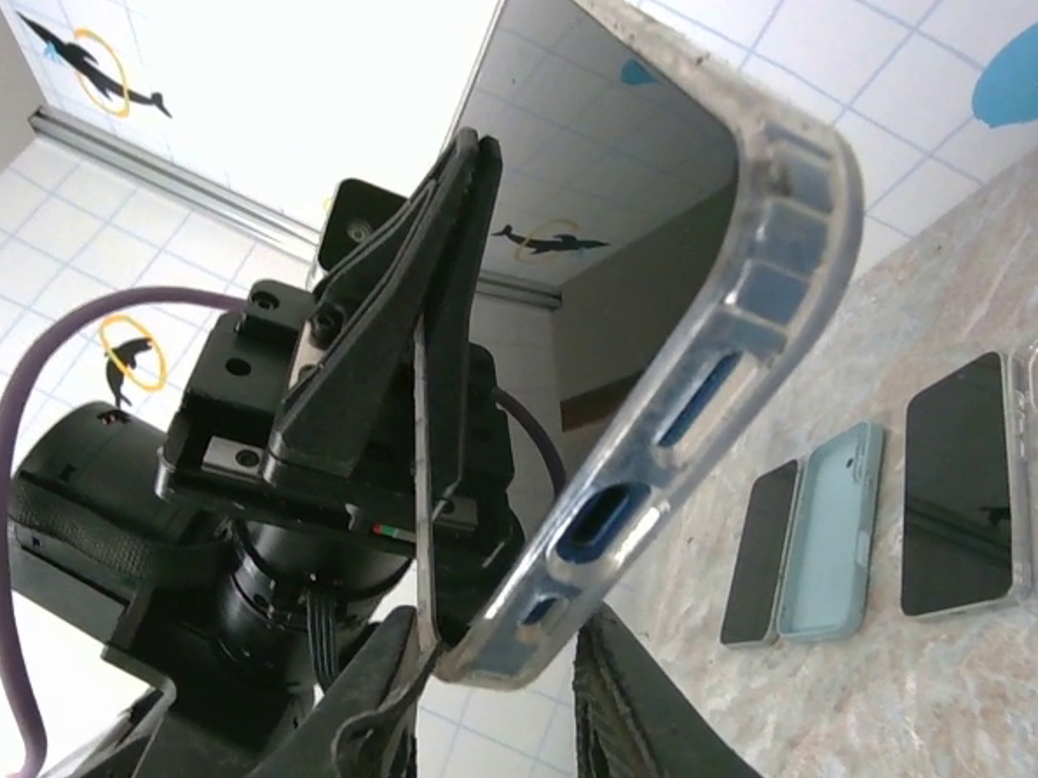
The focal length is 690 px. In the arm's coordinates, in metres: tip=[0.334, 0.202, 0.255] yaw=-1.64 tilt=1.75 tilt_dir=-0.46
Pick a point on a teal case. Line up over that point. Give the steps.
Teal case: at (822, 602)
Spot straight below the gripper: right of the picture
Error right in the picture ≈ -0.013 m
Error up in the picture ≈ 0.341 m
Picture right, in the arm's axes = (cos(yaw), sin(yaw)) = (cos(-1.64), sin(-1.64)) = (-0.069, -0.998)
Picture up, in the arm's axes = (-sin(yaw), cos(yaw)) = (0.998, -0.069)
Move = error right × picture right + error up × picture up = -0.013 × (-0.069, -0.998) + 0.341 × (0.998, -0.069) = (0.341, -0.011) m
Target = tip + move = (0.334, 0.202) + (0.341, -0.011) = (0.675, 0.191) m
Length of the move = √(0.341² + (-0.011)²) = 0.341 m
Lined up to begin with (within 0.02 m)? 0.341 ≥ 0.02, so no
